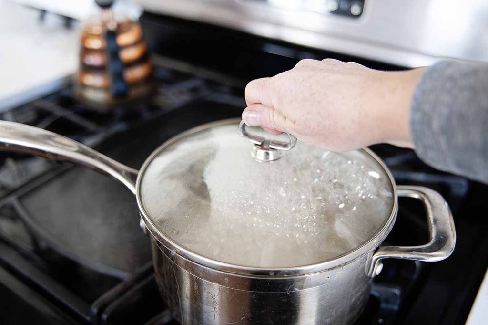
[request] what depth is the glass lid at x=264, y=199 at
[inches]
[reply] ~21.1 in
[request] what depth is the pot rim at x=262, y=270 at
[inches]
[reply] ~18.8 in
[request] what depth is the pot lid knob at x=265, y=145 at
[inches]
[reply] ~22.0 in
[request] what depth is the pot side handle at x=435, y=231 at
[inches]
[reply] ~21.2 in
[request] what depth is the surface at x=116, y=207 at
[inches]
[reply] ~27.4 in
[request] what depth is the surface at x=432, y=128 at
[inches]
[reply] ~17.4 in
